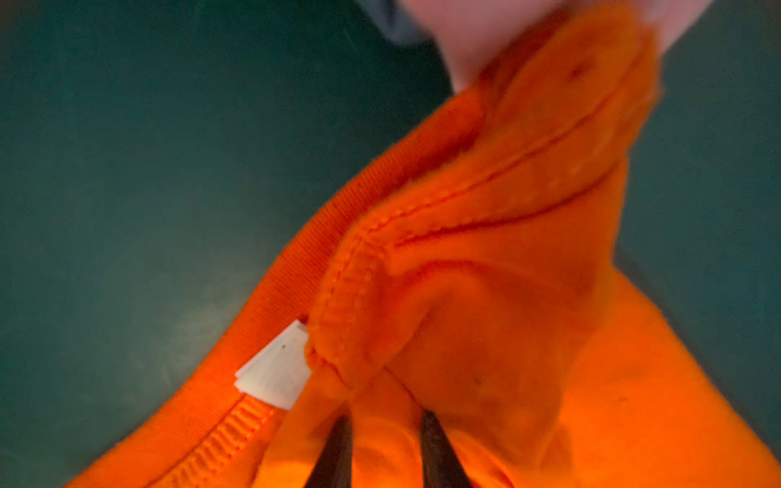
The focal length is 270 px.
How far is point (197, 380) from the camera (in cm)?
8.9
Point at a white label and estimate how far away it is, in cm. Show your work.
Pixel: (272, 377)
Edge pixels: (263, 348), (301, 390)
Apparent span = sqrt((301 - 263)**2 + (390 - 348)**2) = 57 px
Physical span ~ 1.7 cm
Depth = focal length * physical span / apparent span = 270 * 1.7 / 57 = 8.1 cm
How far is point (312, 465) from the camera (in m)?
0.088
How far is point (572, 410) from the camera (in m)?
0.095
